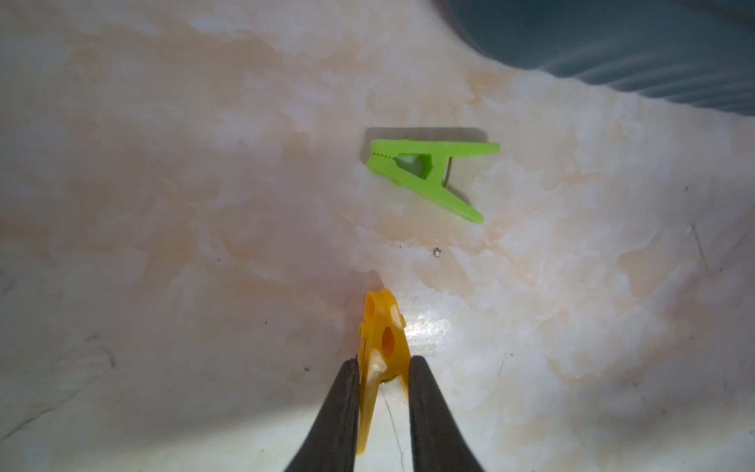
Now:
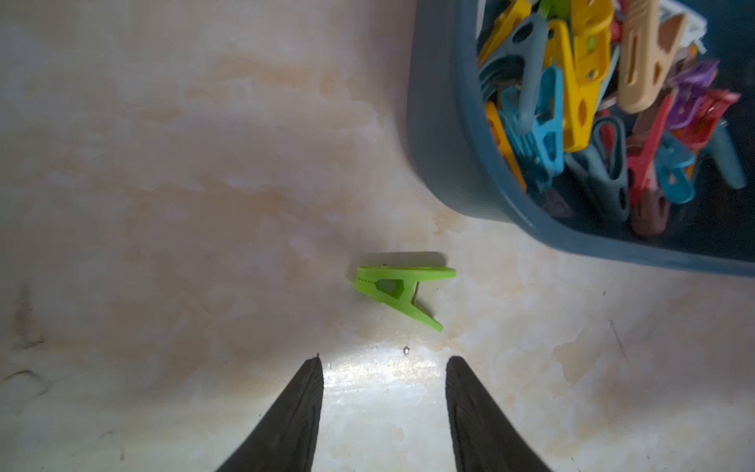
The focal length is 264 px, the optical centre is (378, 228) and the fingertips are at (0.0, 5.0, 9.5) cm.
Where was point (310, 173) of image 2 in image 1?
[299, 11]
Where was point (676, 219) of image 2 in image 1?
out of view
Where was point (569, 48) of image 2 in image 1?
out of view
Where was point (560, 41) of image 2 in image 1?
out of view
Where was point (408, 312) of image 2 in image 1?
[439, 199]
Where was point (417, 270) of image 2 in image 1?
[449, 142]
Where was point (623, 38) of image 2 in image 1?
out of view
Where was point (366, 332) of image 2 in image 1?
[387, 227]
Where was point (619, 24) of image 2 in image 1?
out of view
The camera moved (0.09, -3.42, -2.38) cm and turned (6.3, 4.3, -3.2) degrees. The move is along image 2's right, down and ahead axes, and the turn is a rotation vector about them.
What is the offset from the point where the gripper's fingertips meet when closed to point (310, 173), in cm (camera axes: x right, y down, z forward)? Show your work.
Same point in image 1: (299, 11)
Lens distortion: small
Corrected for the turn = (299, 11) rotated by (-6.3, -4.3, 3.2) degrees = (295, 47)
Parallax in y = 47 - 173 = -126 px
Pixels from centre = 47 - 228 = -181 px
Depth = (focal length * move down - pixels from centre * move ahead) / parallax = (264 * (-3.42) - (-181) * (-2.38)) / (-126) = (-902.88 - 430.78) / (-126) = -1333.66 / (-126) = 10.6 cm
Right of the camera = (x - centre x) * depth / focal length = (310 - 378) * 10.6 / 264 = -2.7 cm
Down from the camera = (y - centre y) * depth / focal length = (173 - 228) * 10.6 / 264 = -2.2 cm
Offset = (right, down, depth) - fingertips = (-2.7, -2.2, 10.6) - (0.0, 5.0, 9.5) = (-2.7, -7.2, 1.1) cm
Is that point where the fingertips would close? no
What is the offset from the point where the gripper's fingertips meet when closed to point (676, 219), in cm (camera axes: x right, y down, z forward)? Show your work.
Same point in image 1: out of view, so can't triangulate
Depth: about 17.7 cm
Right of the camera: about 20.1 cm
Down from the camera: about -0.5 cm
Offset = (right, down, depth) - fingertips = (20.1, -0.5, 17.7) - (0.0, 5.0, 9.5) = (20.1, -5.5, 8.2) cm
Is that point where the fingertips would close? no
